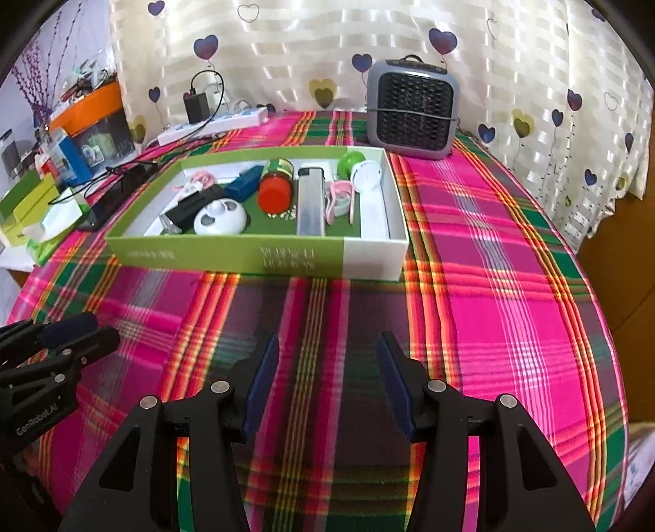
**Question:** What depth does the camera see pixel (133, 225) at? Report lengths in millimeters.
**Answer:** 188 mm

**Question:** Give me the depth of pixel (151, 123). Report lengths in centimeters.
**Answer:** 43.7 cm

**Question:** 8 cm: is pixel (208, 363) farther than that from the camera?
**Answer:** yes

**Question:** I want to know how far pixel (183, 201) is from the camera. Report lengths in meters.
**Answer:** 0.199 m

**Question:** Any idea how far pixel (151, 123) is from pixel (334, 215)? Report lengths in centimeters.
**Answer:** 60.8 cm

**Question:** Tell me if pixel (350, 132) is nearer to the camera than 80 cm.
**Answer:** yes

